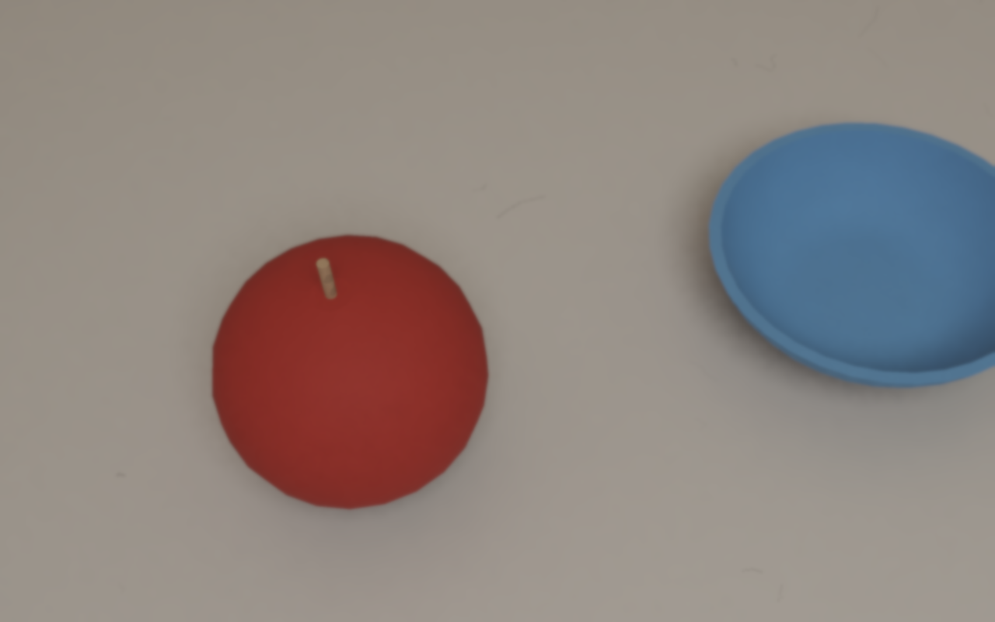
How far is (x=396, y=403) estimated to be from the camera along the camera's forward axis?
229 mm

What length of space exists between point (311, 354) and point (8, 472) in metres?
0.102

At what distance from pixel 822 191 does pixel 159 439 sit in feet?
0.610

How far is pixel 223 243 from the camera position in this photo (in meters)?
0.319

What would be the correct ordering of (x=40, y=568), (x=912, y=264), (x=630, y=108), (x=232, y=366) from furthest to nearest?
(x=630, y=108)
(x=912, y=264)
(x=40, y=568)
(x=232, y=366)

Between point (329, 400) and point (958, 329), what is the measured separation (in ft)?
0.526

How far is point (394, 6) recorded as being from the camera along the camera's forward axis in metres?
0.377

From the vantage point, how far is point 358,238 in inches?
9.82

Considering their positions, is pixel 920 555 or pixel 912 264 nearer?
pixel 920 555

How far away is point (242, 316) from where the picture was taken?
23.8 centimetres

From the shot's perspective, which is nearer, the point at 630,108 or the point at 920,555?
the point at 920,555

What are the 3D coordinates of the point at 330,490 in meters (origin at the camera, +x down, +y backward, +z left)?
(0.038, -0.238, 0.035)

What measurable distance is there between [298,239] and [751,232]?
0.124m

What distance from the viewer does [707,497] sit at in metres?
0.265

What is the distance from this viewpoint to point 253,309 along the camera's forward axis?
9.33 inches

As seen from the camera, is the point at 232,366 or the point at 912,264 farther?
the point at 912,264

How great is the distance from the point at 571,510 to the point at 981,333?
11.0 cm

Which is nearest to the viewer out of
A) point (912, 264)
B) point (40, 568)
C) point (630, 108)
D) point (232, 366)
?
point (232, 366)

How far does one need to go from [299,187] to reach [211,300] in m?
0.045

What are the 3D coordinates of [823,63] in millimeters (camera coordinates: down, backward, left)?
(-77, -351, -101)

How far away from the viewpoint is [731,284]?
27.3cm

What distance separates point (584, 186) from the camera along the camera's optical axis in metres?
0.325

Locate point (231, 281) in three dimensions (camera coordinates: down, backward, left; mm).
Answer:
(-8, -310, 73)
